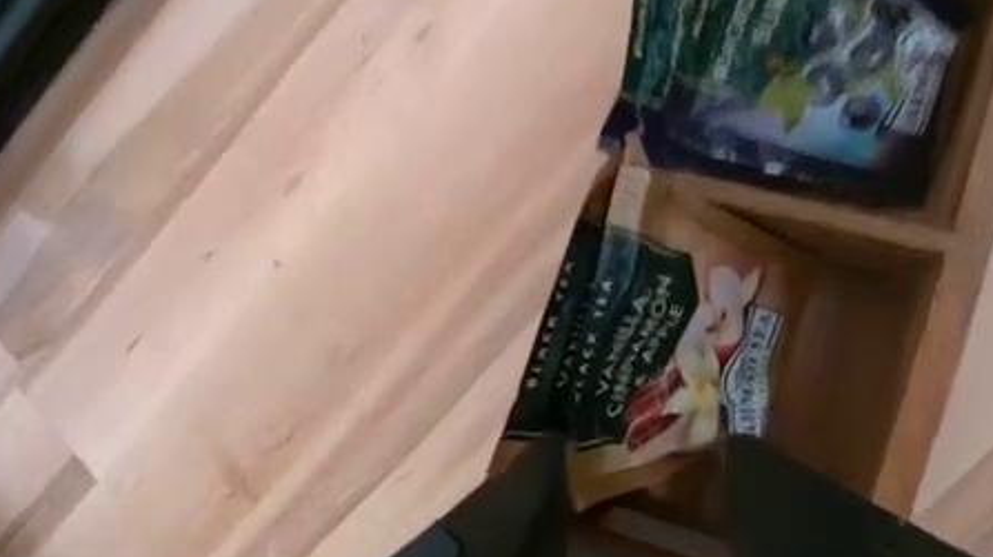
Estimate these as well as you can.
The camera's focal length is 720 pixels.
The TCP must translate sideways to align with the blue-green sachet at (778,52), by 3.2 centimeters right.
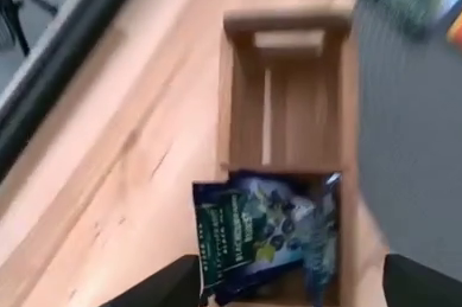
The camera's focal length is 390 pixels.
The TCP must translate sideways to align with the dark blue sachet at (263,232), by 0.9 centimeters left.
